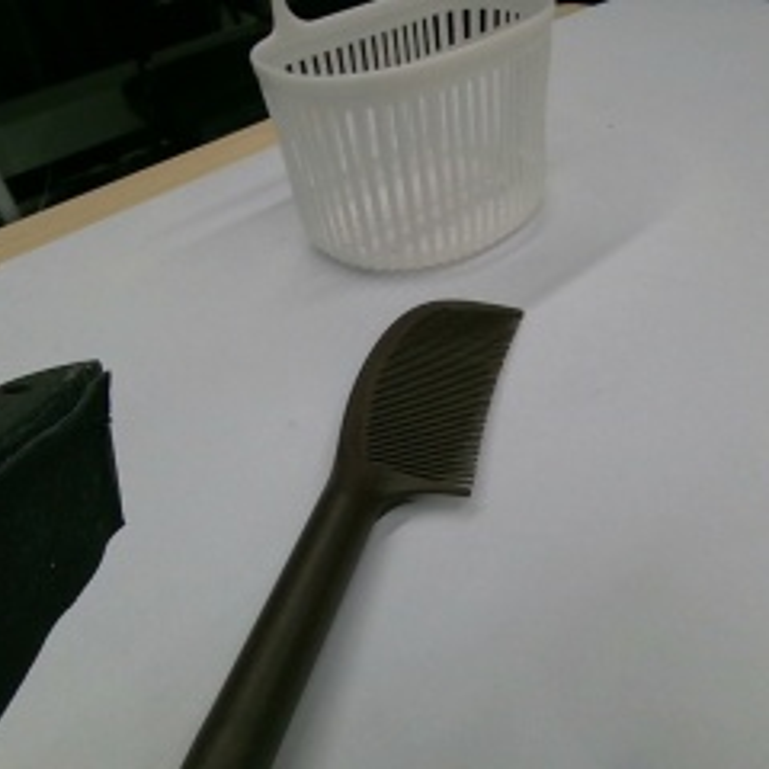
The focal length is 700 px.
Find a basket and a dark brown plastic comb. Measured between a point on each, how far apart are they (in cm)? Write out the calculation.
Basket: pixel (402, 81), depth ≈ 25.5 cm
Dark brown plastic comb: pixel (434, 363), depth ≈ 26.4 cm
Gap in the image plane ≈ 10.5 cm
Depth gap = 26.4 - 25.5 = 0.9 cm
Distance = sqrt(gap in the image plane^2 + depth gap^2) = sqrt(10.5^2 + 0.9^2) = 10.5 cm
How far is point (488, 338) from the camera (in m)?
0.274
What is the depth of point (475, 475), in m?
0.222
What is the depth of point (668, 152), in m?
0.385
